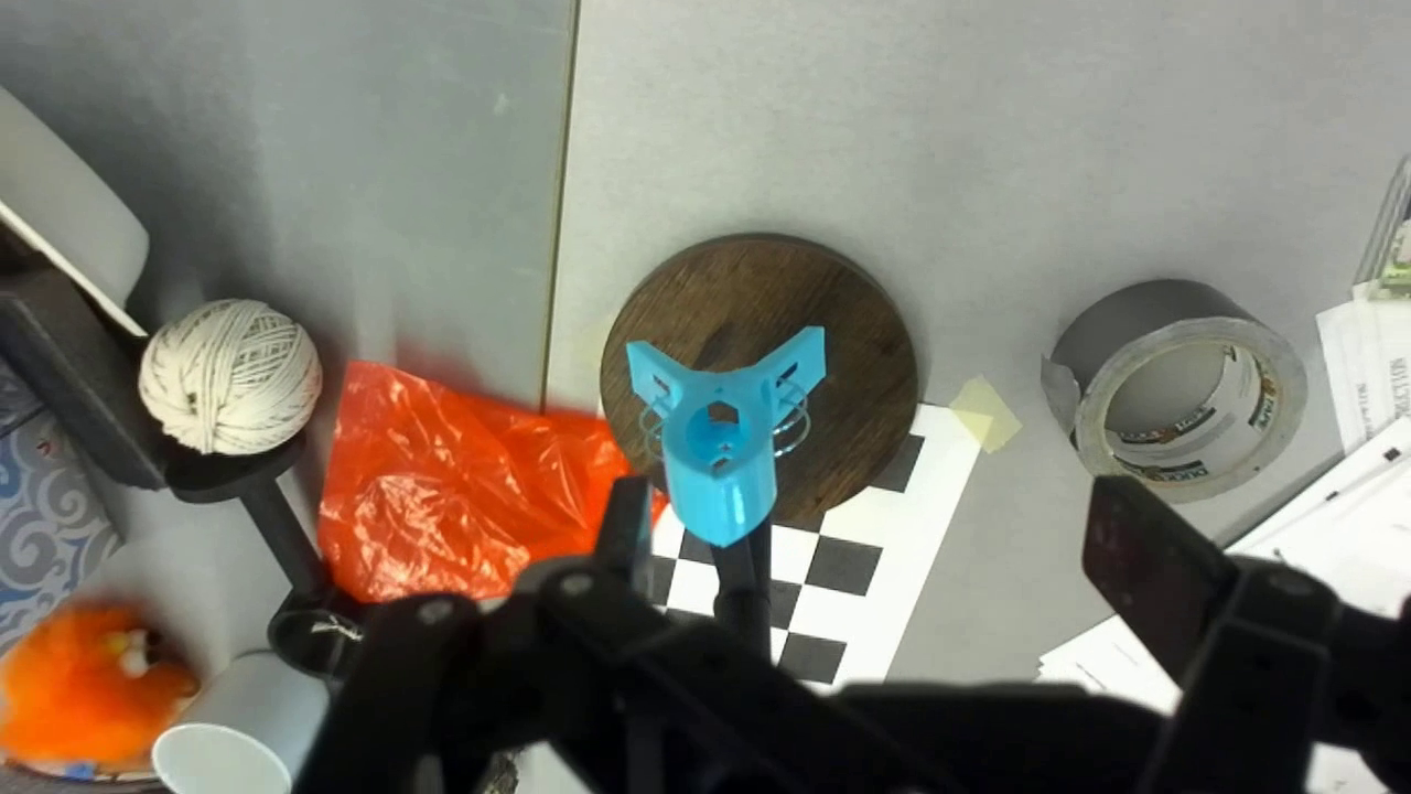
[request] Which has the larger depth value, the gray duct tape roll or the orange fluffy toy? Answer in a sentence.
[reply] Of the gray duct tape roll and the orange fluffy toy, the one sitting further away is the orange fluffy toy.
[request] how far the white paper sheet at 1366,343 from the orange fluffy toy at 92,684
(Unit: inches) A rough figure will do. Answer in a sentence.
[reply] Measured in 3D, the distance from the white paper sheet at 1366,343 to the orange fluffy toy at 92,684 is 30 in.
